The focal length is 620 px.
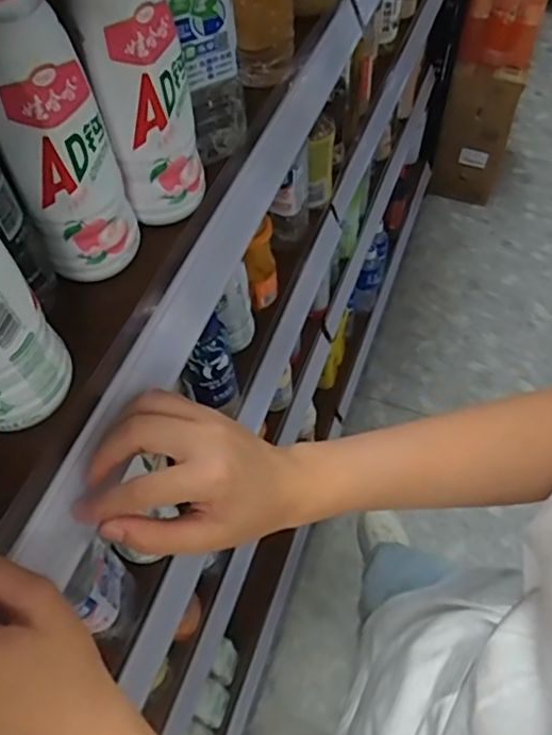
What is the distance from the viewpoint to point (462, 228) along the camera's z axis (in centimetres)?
198.3

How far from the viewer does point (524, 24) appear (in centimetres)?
156.6

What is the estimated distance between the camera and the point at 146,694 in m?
0.759

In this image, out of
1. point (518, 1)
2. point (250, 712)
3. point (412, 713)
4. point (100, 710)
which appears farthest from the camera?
point (518, 1)

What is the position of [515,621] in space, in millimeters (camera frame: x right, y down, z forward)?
(129, 136, 349)

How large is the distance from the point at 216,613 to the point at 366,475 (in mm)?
718

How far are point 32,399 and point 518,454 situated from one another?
0.285 meters

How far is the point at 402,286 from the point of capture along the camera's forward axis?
6.047 feet

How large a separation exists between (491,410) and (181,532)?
209 mm

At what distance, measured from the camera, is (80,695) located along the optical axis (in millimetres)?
292

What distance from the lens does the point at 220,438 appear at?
34.6cm

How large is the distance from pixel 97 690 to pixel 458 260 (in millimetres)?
1818

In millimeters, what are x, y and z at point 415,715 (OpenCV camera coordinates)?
(87, 216, 408)

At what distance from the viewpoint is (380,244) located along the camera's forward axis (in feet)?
4.824

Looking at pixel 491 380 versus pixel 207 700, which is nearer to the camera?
pixel 207 700

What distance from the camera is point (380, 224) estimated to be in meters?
1.445

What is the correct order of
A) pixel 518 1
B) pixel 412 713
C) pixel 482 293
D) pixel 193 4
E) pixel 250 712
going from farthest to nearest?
1. pixel 482 293
2. pixel 518 1
3. pixel 250 712
4. pixel 412 713
5. pixel 193 4

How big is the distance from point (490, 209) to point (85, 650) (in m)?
2.004

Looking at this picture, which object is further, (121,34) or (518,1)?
(518,1)

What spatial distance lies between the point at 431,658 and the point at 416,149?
5.474 feet

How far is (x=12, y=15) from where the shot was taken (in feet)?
0.913

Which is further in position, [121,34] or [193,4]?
[193,4]

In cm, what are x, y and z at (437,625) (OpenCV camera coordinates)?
(11.1, 17.6, 44.4)
